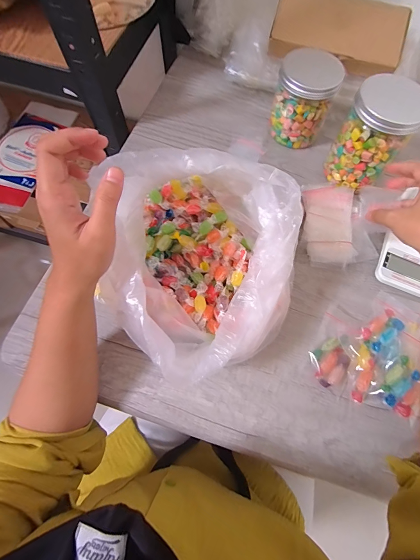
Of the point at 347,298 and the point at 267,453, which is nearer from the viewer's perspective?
the point at 267,453

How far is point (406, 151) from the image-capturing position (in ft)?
1.56

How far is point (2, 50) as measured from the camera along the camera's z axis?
0.42 m

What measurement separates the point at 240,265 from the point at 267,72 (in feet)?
1.19

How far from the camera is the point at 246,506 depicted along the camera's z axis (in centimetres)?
30.6

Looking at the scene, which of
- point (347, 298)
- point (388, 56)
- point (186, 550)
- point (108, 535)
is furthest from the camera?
point (388, 56)

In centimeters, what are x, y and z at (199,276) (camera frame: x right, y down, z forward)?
(-1.1, -0.5, 36.8)

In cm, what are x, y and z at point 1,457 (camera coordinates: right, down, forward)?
(-18.5, 15.7, 27.5)

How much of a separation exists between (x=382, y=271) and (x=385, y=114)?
7.62 inches

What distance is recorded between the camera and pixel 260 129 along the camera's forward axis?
0.49 meters

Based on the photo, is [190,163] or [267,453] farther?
[267,453]

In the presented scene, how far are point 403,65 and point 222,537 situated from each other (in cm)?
65.5

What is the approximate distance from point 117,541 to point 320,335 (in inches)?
10.75

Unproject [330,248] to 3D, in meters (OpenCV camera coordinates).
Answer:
(0.170, -0.045, 0.398)

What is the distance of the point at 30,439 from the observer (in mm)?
287

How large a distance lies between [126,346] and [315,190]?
0.34m

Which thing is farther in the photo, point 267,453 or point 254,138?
point 254,138

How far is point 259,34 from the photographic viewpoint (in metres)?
0.48

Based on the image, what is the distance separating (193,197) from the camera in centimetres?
38.5

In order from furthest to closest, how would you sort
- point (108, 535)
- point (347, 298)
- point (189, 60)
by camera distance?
1. point (189, 60)
2. point (347, 298)
3. point (108, 535)

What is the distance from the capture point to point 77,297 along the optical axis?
25.2cm

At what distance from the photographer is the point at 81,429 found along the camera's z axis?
31.7 centimetres

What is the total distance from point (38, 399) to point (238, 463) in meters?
0.31
